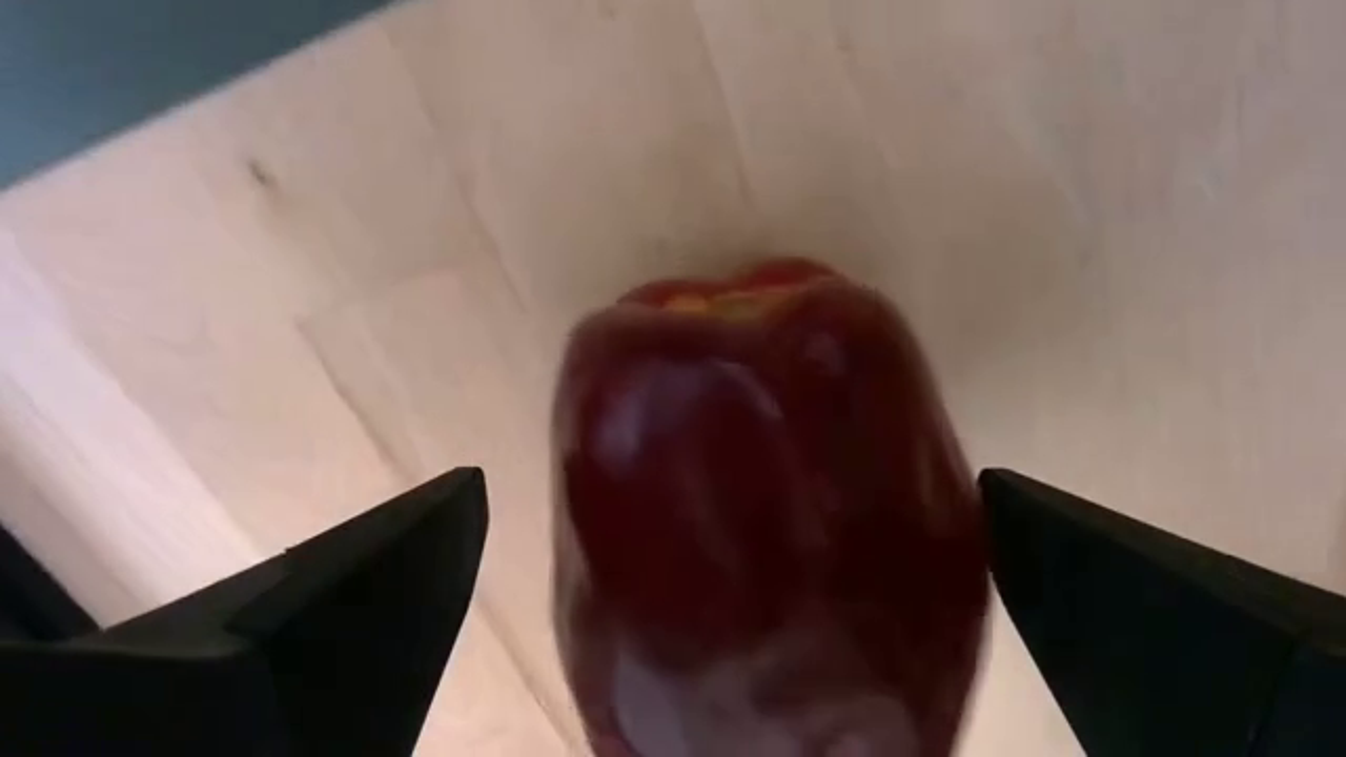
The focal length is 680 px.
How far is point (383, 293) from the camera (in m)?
0.13
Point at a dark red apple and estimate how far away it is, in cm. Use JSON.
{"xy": [768, 516], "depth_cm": 8.6}
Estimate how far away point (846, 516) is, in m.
0.09
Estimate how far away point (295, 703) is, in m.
0.06
